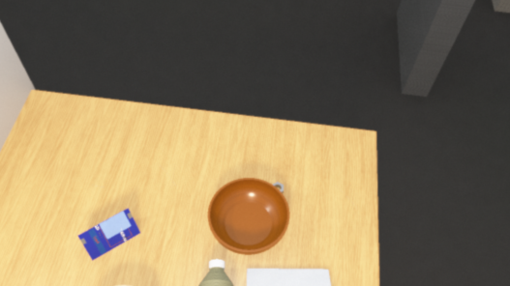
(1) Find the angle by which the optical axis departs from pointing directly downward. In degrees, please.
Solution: about 34°
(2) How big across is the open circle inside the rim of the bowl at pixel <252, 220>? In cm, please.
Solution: about 16 cm
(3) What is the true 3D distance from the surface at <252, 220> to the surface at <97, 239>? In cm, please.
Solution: about 30 cm
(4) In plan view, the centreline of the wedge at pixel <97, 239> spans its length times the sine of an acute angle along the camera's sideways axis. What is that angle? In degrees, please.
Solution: about 53°
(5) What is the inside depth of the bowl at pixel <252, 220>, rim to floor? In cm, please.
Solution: about 5 cm
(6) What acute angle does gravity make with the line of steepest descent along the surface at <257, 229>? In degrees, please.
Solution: about 90°
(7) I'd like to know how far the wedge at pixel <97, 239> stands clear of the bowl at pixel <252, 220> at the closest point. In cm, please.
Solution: about 14 cm
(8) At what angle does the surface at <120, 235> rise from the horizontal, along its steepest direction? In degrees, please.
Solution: about 60°
